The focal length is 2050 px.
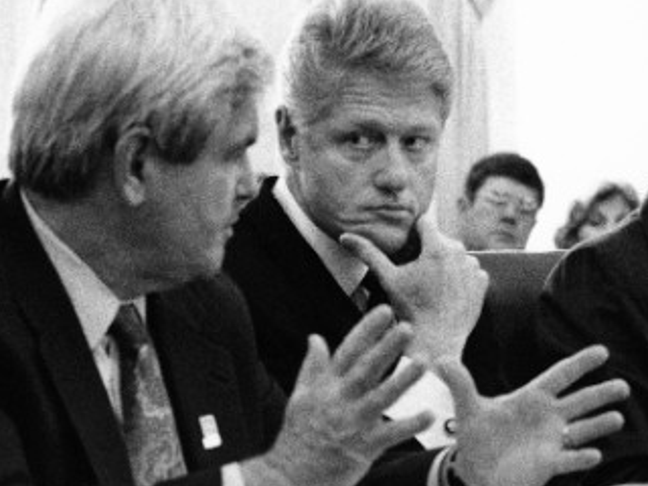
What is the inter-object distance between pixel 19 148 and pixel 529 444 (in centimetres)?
64

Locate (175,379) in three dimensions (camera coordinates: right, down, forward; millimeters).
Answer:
(-167, 153, 2304)

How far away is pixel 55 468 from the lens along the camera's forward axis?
212 cm

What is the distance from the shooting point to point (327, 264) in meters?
3.02

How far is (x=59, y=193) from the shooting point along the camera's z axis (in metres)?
2.23

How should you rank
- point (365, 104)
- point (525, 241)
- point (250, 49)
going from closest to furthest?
1. point (250, 49)
2. point (365, 104)
3. point (525, 241)

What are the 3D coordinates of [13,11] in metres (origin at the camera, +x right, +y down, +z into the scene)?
(-1.01, -0.76, 6.70)

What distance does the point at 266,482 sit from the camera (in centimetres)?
194

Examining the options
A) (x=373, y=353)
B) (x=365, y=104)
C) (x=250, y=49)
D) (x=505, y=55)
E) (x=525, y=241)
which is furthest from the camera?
(x=505, y=55)

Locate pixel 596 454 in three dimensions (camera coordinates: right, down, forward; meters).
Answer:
(0.28, 0.21, 2.08)

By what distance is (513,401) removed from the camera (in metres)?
2.14

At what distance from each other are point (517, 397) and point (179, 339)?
1.41 feet

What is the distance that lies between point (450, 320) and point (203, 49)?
0.99 metres

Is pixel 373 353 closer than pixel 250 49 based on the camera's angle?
Yes

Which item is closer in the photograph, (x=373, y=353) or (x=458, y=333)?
(x=373, y=353)

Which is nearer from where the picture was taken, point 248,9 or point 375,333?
point 375,333

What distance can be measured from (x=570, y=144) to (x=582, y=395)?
6.28 m

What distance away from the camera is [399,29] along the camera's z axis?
9.99 ft

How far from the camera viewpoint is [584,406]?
2.14m

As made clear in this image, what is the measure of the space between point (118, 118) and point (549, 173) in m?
6.19

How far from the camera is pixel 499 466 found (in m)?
2.18

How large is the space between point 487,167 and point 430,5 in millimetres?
1145

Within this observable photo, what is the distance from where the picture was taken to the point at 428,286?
10.0 ft
